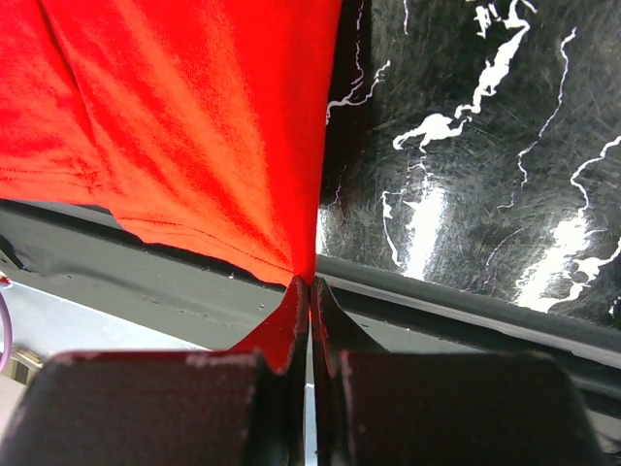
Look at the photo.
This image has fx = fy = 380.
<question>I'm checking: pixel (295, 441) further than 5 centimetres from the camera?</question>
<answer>Yes.</answer>
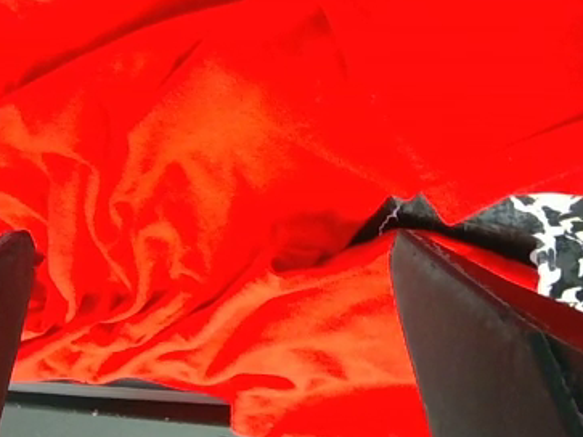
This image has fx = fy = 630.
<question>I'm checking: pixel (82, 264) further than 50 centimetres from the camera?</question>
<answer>No.</answer>
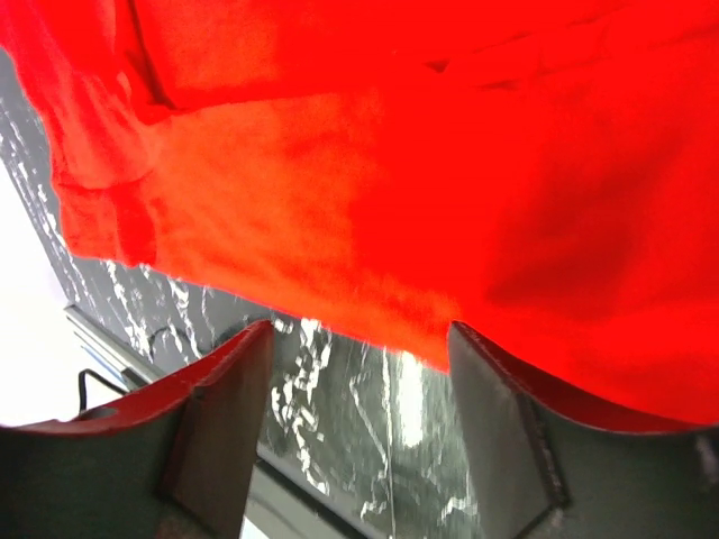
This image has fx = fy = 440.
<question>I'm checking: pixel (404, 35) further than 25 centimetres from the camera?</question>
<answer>No.</answer>
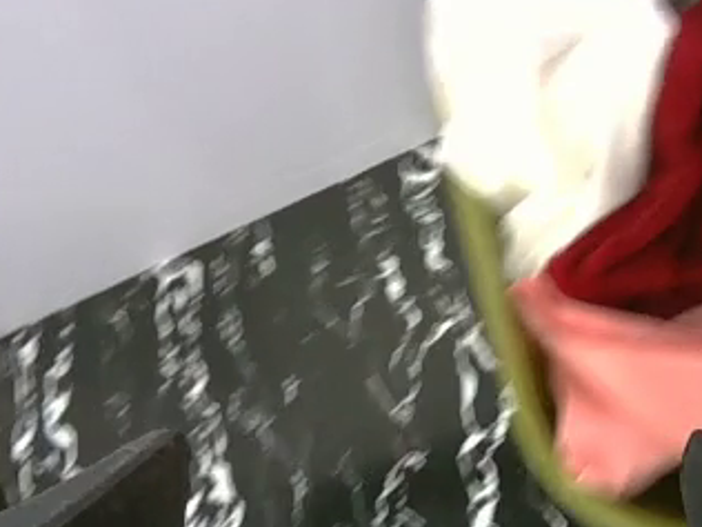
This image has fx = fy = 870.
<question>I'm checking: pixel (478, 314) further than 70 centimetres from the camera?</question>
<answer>No.</answer>
